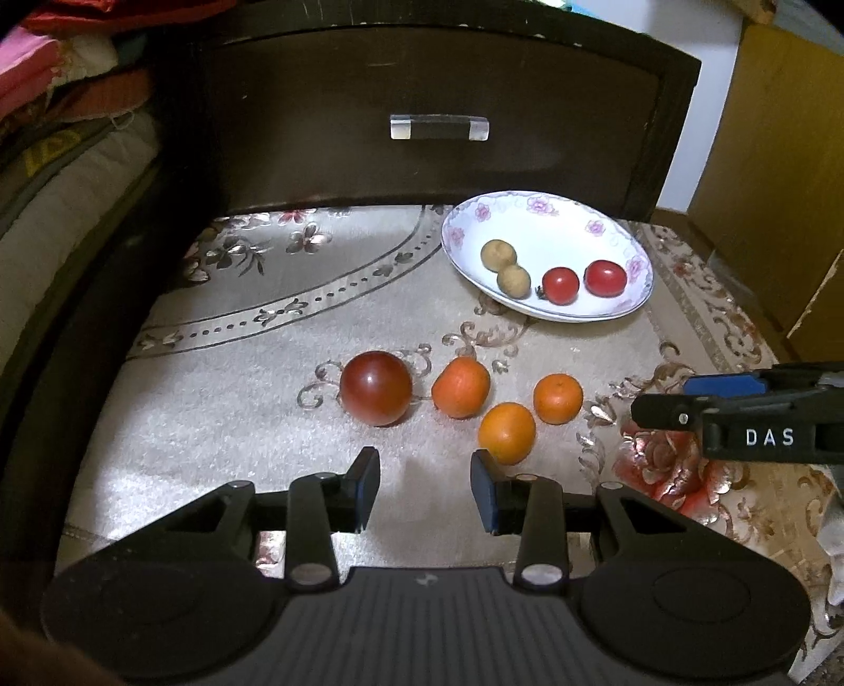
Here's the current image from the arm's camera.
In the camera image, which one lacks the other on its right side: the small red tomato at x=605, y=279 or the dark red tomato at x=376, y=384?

the small red tomato

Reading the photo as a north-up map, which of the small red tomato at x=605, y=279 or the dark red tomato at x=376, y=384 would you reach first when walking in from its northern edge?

the small red tomato

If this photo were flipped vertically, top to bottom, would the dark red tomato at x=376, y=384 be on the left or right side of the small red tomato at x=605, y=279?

left

